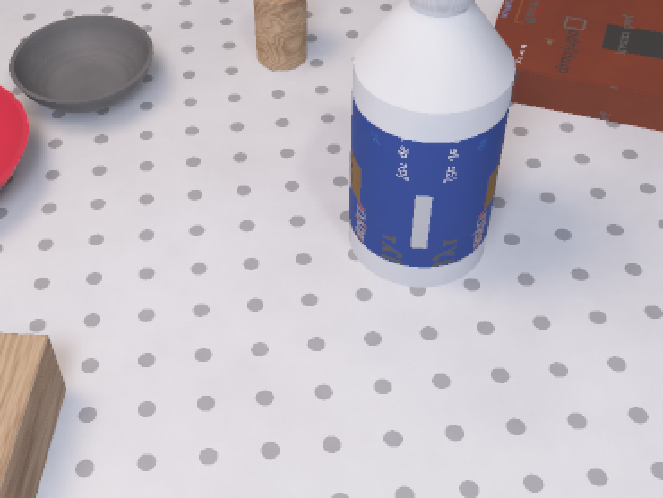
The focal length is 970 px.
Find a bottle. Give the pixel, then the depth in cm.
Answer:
(429, 126), 40.7 cm

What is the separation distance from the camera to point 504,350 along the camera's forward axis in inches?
18.16

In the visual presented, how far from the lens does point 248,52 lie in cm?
61.3

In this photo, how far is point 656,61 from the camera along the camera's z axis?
0.57 metres

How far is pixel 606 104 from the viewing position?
1.840 ft

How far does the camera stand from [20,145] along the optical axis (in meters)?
0.51

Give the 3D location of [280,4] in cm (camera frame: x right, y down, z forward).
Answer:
(-3.0, -14.3, 56.3)

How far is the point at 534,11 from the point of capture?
0.60 metres

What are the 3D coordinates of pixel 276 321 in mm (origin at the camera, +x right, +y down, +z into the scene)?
(-27, 35, 471)

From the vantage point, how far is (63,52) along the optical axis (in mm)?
597

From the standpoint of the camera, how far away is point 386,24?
411 mm
